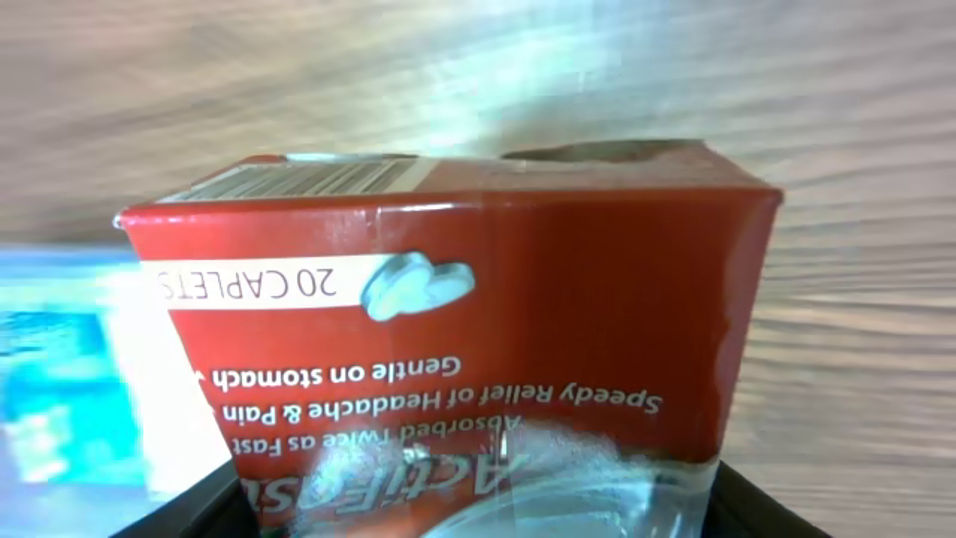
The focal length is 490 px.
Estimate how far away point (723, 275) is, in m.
0.054
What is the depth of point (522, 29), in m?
0.183
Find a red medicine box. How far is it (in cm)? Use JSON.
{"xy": [447, 344], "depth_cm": 5.8}
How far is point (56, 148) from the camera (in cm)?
22.9
